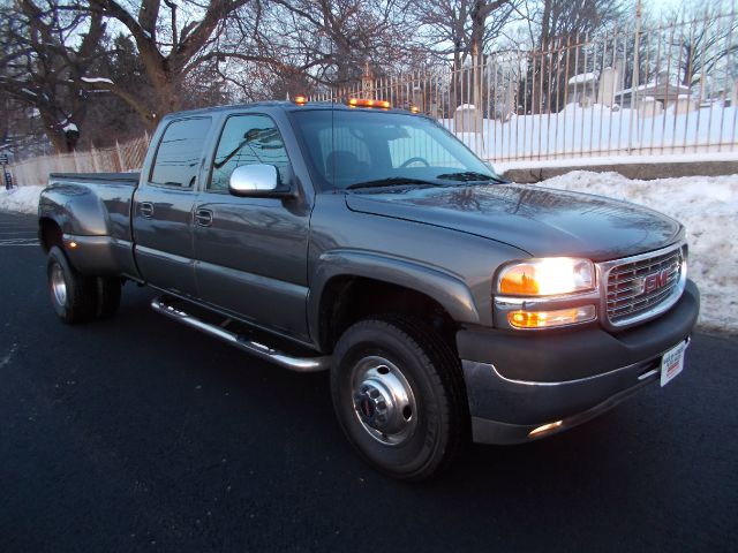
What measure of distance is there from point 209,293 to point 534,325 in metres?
2.35

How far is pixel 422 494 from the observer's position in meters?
2.53

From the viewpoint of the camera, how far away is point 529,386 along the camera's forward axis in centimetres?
210

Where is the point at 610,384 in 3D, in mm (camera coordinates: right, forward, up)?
(994, 2205, -443)

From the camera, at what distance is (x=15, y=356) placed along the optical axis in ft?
14.7

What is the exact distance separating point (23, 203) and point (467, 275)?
27.2 meters

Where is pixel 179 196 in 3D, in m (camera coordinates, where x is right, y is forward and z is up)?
(-1.37, 3.87, 0.58)

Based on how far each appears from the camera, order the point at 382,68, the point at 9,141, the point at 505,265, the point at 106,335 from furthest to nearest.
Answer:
the point at 9,141, the point at 382,68, the point at 106,335, the point at 505,265

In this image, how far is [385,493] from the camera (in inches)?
101

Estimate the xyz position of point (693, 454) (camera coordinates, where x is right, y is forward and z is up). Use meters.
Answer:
(1.69, 2.78, -0.92)

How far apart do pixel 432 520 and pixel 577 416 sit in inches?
30.4

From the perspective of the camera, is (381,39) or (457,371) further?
(381,39)

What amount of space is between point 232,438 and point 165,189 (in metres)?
2.03

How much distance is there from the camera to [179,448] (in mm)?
2969

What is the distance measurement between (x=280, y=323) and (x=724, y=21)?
26.6ft

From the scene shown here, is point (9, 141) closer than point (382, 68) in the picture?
No

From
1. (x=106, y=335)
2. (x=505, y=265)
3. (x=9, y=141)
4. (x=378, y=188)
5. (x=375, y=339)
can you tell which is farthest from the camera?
(x=9, y=141)

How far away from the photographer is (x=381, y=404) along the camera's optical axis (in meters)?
2.60

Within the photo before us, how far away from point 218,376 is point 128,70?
97.2ft

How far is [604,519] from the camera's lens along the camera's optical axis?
2.32 meters

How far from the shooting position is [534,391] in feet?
6.89

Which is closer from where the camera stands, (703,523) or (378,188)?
(703,523)

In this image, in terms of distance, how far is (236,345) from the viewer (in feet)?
11.2
